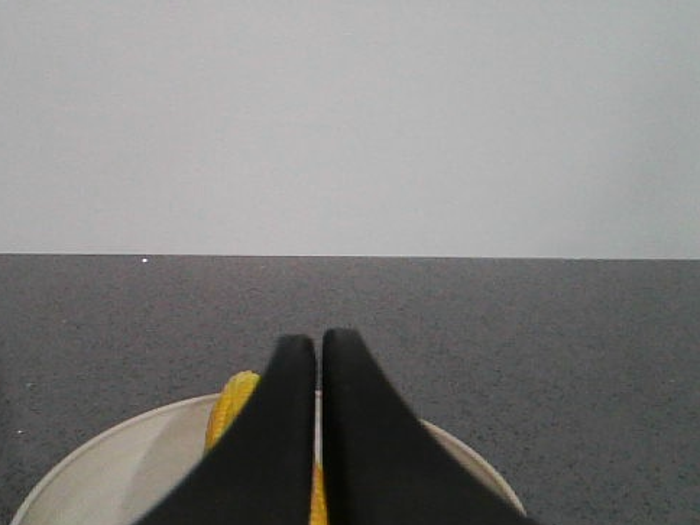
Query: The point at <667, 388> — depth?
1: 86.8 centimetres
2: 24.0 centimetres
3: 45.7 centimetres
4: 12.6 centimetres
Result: 3
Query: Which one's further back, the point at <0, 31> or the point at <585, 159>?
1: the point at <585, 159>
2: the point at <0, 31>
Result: 1
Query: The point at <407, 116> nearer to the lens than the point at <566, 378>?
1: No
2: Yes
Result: 1
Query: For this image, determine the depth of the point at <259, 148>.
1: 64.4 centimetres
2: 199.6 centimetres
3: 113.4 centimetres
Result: 1
